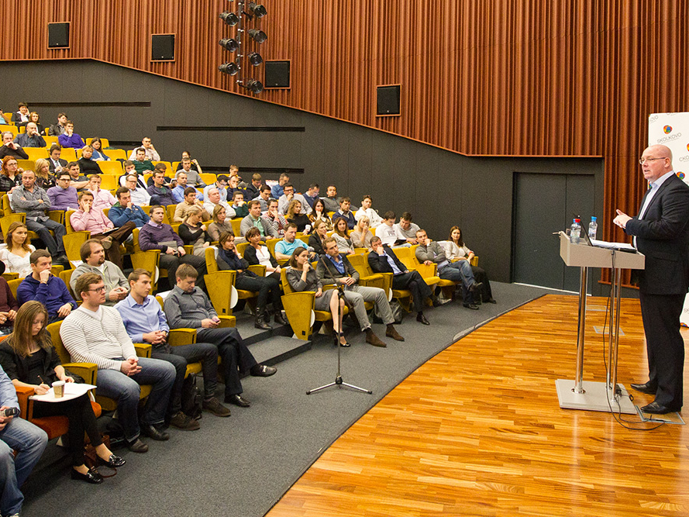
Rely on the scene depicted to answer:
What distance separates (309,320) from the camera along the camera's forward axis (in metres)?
4.86

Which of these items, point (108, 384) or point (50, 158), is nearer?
point (108, 384)

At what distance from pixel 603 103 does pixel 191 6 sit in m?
5.92

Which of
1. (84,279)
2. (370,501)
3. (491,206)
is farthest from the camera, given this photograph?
(491,206)

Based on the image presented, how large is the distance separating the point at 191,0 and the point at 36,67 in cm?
279

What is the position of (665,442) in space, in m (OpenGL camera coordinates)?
(1.55, -0.89, -3.16)

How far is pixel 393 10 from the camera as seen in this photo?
854 centimetres

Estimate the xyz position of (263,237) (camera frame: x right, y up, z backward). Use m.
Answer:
(-0.77, 0.20, -6.19)

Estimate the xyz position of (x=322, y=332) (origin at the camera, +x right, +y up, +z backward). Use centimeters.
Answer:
(-18, -58, -510)

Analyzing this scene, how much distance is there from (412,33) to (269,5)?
227 centimetres

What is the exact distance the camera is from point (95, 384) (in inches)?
119

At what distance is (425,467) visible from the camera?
2919 millimetres

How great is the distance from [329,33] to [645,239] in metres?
6.56

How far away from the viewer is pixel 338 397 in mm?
3853

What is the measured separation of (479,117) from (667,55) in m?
2.15

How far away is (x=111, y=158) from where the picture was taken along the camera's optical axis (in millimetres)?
8765

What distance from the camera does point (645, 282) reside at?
3.38 m

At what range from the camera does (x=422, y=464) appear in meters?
2.94

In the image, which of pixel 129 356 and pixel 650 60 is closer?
pixel 129 356

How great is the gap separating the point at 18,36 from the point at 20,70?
0.52 m

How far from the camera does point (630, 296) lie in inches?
282

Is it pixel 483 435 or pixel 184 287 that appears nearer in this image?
pixel 483 435

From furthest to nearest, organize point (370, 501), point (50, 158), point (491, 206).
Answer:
point (491, 206) → point (50, 158) → point (370, 501)
